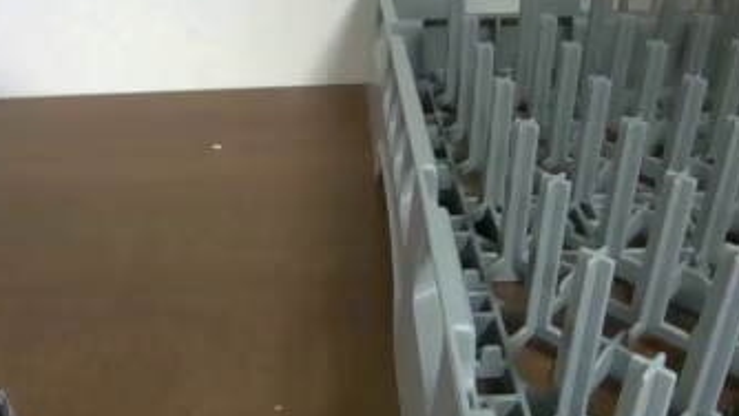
Comparing pixel 304,308 with pixel 443,319, the nearer to the camera is pixel 443,319.
Pixel 394,71 is at a depth of 0.377 meters.
Looking at pixel 423,71 and pixel 509,125, the camera sits closer to pixel 509,125.
The photo places pixel 67,12 at a depth of 0.566 meters.
The distance between the lens and pixel 102,40 is 0.581 meters.
distance from pixel 304,308 to pixel 67,12 is roughly 0.352 meters
